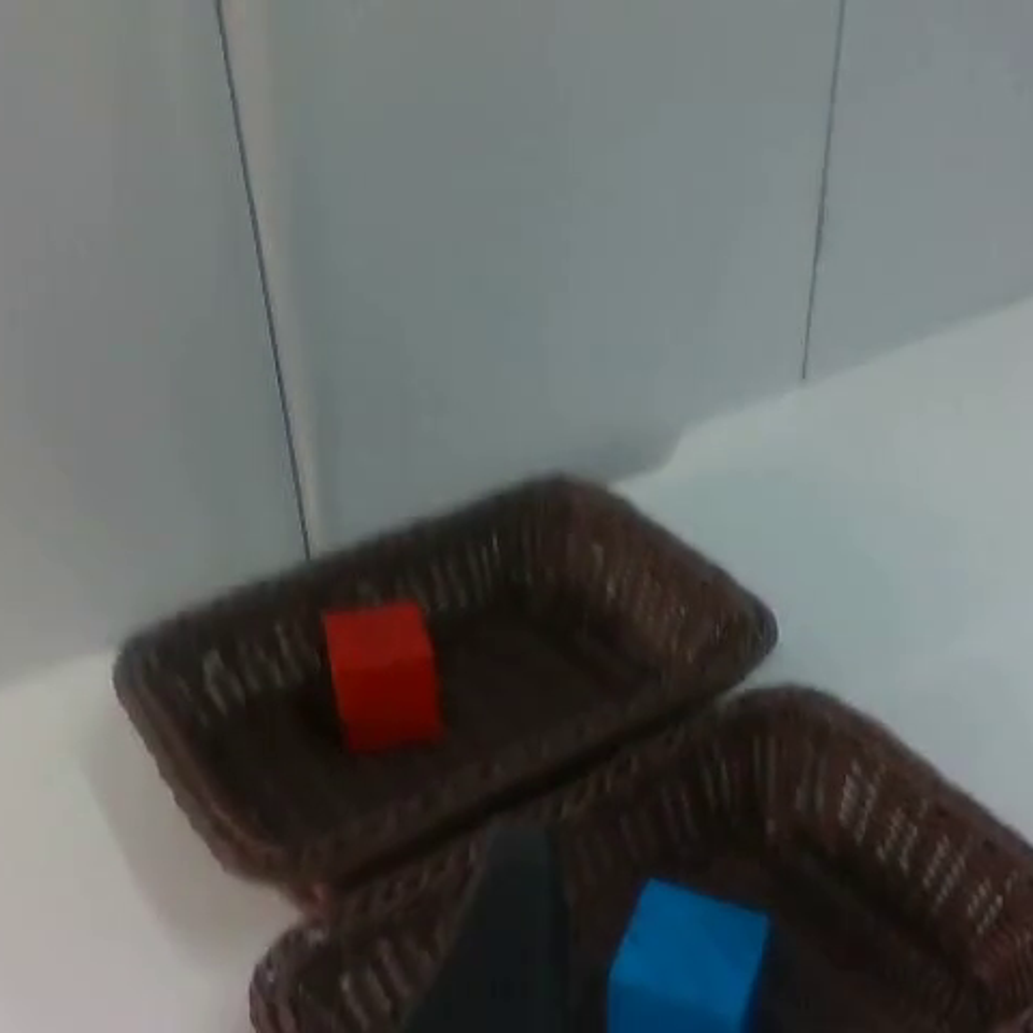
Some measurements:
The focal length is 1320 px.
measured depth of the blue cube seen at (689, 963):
49.1 centimeters
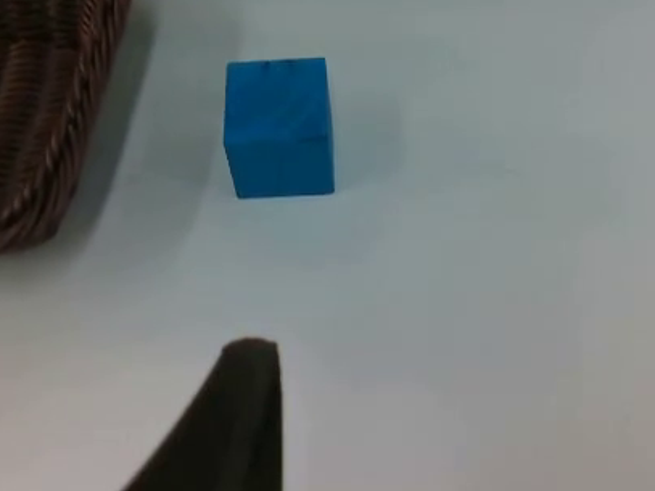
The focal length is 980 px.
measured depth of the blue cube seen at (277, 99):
46.2 centimeters
